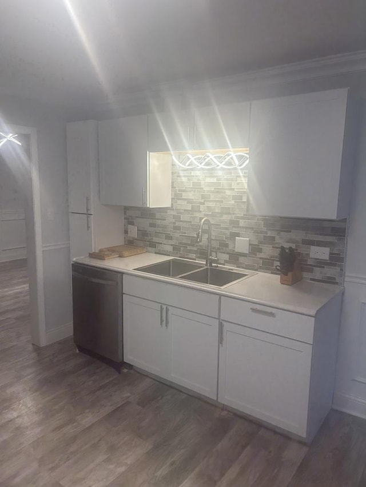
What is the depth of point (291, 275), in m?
2.486
